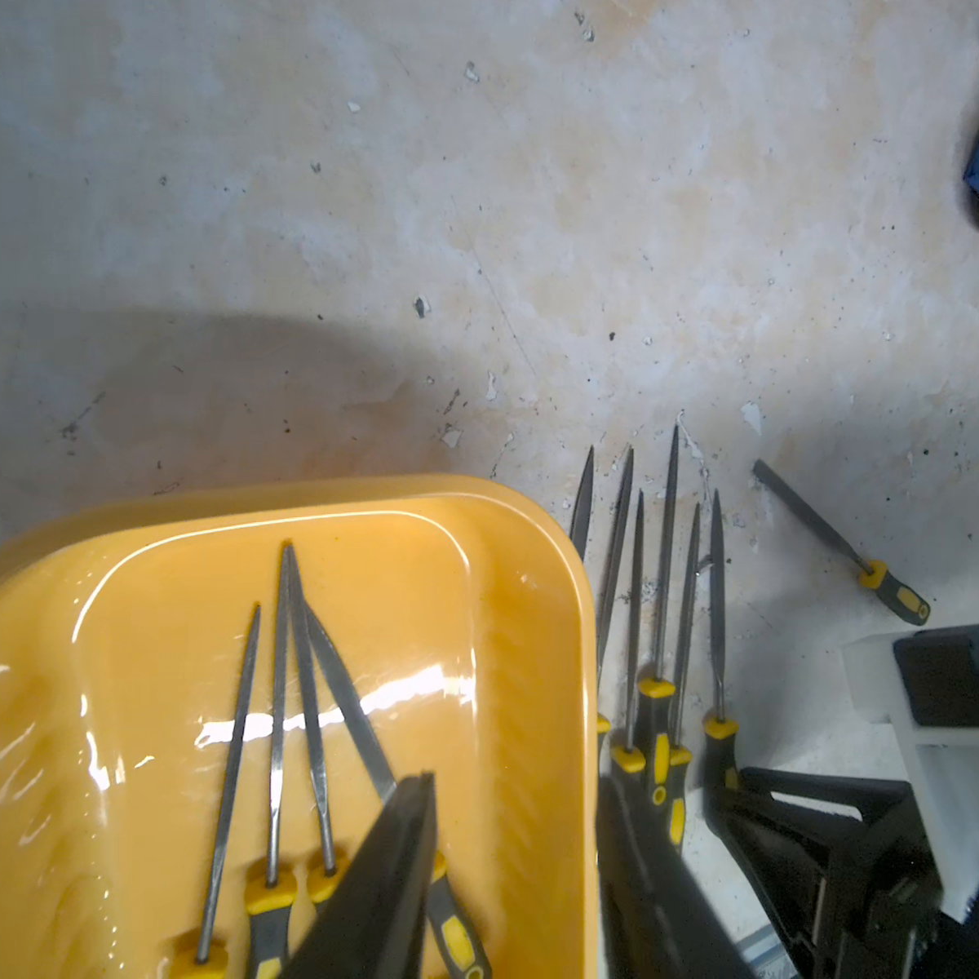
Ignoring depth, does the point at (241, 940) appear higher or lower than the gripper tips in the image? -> Lower
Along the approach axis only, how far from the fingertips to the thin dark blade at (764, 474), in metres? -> 0.199 m
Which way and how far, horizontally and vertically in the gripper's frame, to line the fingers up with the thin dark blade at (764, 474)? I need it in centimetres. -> Right 12.4 cm, then down 3.5 cm
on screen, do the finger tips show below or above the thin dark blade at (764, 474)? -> Below
